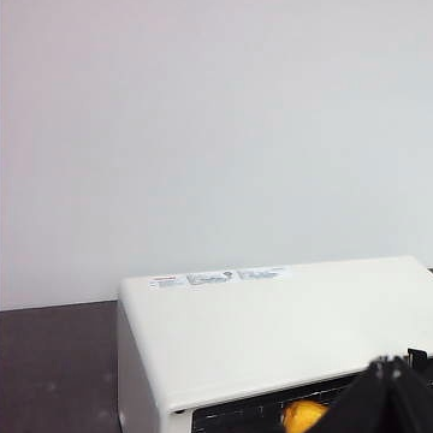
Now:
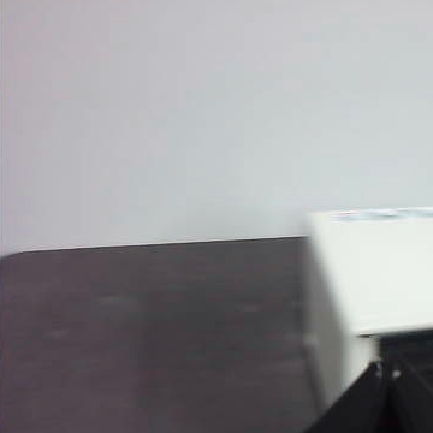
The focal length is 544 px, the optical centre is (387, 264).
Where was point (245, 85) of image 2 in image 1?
[48, 141]
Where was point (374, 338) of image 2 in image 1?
[190, 413]
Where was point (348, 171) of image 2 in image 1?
[171, 229]
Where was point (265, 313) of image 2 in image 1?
[72, 390]
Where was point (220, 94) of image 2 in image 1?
[17, 149]
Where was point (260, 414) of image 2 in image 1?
out of view
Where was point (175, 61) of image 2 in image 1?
out of view
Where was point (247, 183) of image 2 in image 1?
[51, 244]
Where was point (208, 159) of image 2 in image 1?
[2, 219]
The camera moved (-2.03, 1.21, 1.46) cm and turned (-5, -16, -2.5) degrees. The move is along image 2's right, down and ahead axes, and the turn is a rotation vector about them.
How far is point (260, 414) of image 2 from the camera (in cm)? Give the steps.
Same point in image 1: out of view, so can't triangulate
Depth ≈ 60.2 cm
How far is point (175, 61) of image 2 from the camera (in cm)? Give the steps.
Same point in image 1: out of view, so can't triangulate
Depth ≈ 73.2 cm
